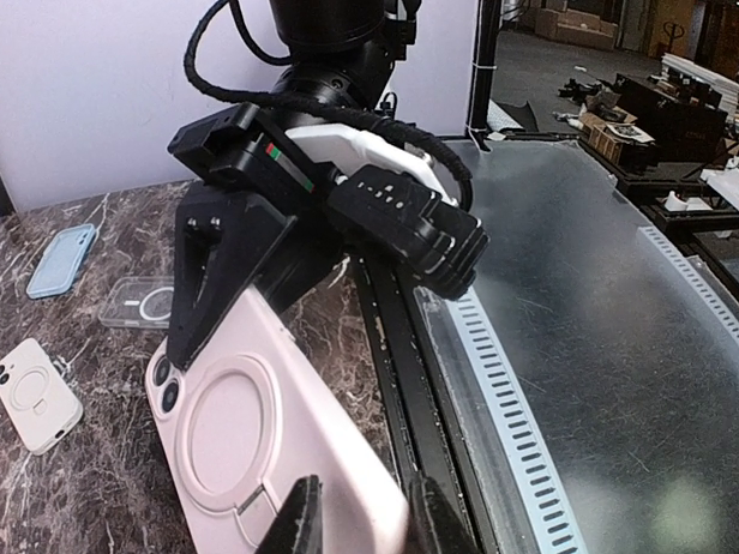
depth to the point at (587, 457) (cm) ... 29.6
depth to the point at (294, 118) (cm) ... 17.5
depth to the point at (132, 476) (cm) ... 27.7
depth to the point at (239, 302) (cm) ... 15.8
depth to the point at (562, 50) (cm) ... 504.8
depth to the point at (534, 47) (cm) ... 502.2
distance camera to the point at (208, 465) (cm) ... 12.7
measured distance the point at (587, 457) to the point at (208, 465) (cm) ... 30.9
